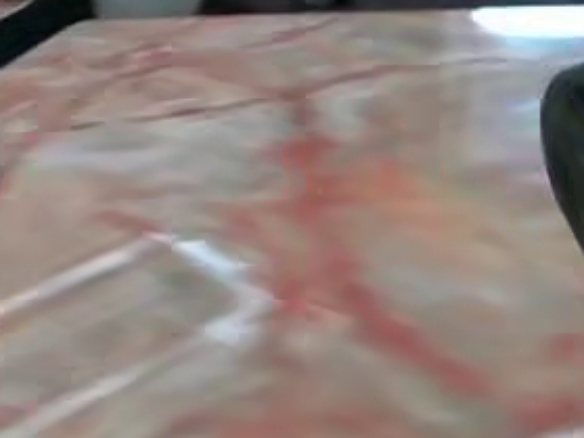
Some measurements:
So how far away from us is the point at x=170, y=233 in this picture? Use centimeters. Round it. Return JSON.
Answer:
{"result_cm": 51}
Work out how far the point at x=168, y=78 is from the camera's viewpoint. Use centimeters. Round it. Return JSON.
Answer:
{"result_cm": 80}
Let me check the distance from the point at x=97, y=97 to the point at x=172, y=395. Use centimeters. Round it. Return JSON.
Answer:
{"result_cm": 44}
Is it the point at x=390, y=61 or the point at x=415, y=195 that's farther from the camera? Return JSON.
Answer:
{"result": "point at x=390, y=61"}
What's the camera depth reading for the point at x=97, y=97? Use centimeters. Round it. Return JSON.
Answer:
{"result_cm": 76}
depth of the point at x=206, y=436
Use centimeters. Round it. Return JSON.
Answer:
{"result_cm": 36}
